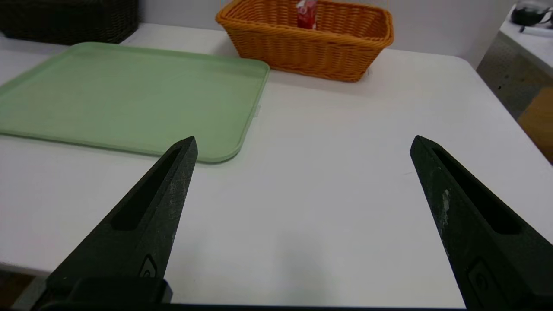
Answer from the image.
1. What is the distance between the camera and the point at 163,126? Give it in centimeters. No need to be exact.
approx. 37 centimeters
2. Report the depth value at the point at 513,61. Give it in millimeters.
approx. 793 millimeters
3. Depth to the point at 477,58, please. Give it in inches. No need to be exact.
approx. 24 inches
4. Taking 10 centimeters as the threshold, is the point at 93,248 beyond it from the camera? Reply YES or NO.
NO
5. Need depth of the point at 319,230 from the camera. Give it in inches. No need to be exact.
approx. 11 inches
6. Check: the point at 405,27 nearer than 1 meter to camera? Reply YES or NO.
YES
